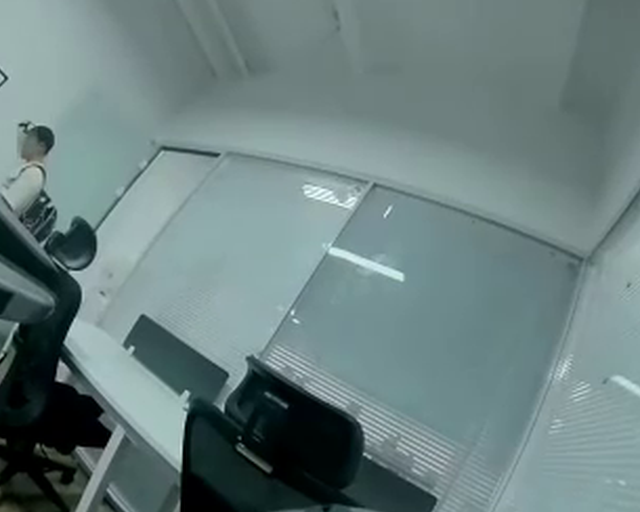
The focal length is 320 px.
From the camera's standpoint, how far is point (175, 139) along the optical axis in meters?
3.022

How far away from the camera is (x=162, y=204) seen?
8.191ft

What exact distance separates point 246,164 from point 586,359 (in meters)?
2.397

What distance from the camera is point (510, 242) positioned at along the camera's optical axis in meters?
1.578

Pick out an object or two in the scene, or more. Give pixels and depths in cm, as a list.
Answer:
- chair (280, 424): 51.4 cm

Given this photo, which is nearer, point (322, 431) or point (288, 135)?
point (322, 431)

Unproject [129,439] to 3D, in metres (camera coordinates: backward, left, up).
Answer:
(-0.820, 0.637, -0.556)

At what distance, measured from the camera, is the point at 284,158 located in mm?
2349

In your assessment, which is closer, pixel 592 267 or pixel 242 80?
pixel 592 267

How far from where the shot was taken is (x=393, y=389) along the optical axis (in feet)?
4.144

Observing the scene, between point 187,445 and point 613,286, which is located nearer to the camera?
point 187,445

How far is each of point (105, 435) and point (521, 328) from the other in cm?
205.0

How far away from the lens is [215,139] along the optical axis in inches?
110.04

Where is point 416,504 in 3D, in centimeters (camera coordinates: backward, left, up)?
(-90.7, -37.1, -90.4)

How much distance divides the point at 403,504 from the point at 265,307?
116.5 cm

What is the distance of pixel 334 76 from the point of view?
2.953 meters

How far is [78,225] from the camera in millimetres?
1102

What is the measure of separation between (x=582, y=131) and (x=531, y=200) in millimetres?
966
